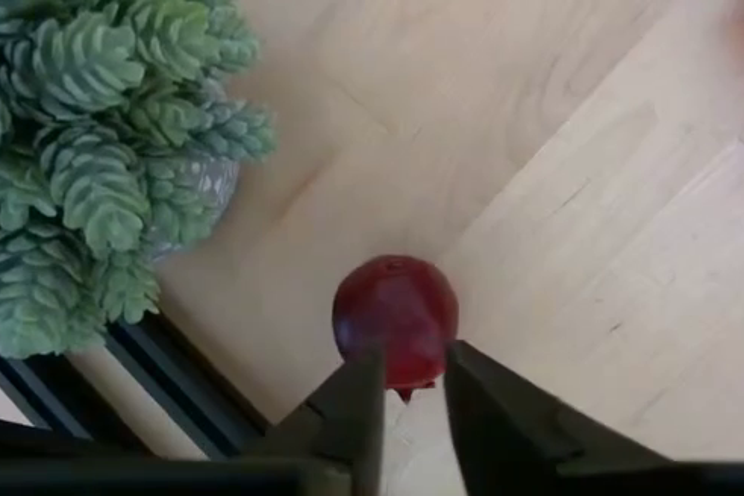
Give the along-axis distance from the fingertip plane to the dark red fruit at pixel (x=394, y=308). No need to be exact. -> around 5 centimetres
